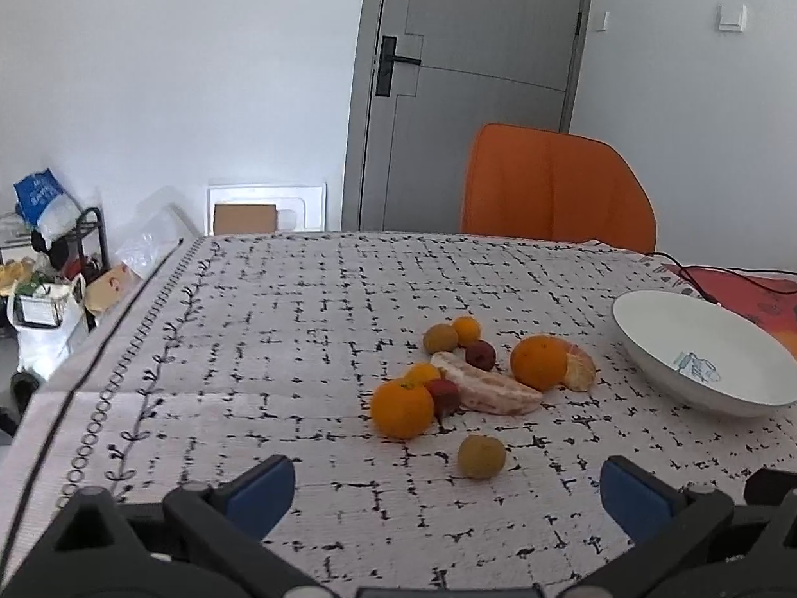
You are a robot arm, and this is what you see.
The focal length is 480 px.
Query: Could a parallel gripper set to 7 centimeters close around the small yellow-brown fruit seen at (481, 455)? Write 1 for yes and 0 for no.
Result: 1
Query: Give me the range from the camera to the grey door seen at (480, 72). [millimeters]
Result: 1613 millimeters
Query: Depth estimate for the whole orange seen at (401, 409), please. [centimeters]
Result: 28.2 centimeters
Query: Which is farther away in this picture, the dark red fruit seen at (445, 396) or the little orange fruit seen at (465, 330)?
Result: the little orange fruit
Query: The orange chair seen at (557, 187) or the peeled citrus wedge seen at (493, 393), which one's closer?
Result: the peeled citrus wedge
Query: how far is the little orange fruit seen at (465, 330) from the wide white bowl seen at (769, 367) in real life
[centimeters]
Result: 31.0 centimeters
